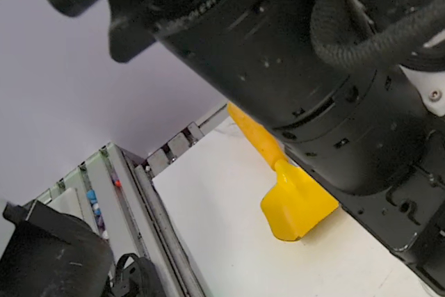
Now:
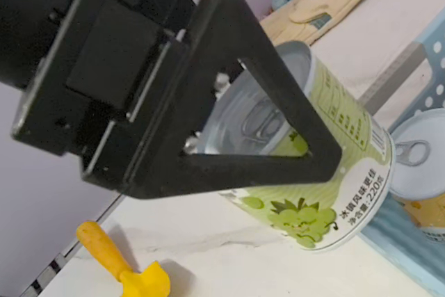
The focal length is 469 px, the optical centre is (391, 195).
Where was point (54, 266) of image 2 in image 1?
[187, 135]
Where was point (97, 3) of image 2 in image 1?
moved
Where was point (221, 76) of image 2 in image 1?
moved
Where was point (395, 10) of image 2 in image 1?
out of view
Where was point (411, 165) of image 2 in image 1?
out of view
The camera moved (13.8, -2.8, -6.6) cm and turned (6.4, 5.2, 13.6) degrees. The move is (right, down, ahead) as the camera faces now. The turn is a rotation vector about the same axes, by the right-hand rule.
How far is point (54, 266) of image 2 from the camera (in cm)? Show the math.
In image 1: (187, 135)
Lens distortion: small
With the camera's turn undone = (187, 135) rotated by (-6.4, -5.2, -13.6) degrees = (132, 243)
Parallax in x = 132 - 54 = 78 px
Pixels from centre = 132 - 391 = -259 px
Depth = (focal length * move right - pixels from centre * move ahead) / parallax = (469 * 13.8 - (-259) * (-6.6)) / 78 = (6472.2 - 1709.4) / 78 = 4762.8 / 78 = 61.1 cm
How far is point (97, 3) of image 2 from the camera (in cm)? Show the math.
In image 1: it moved, so can't triangulate
Depth: about 13.0 cm
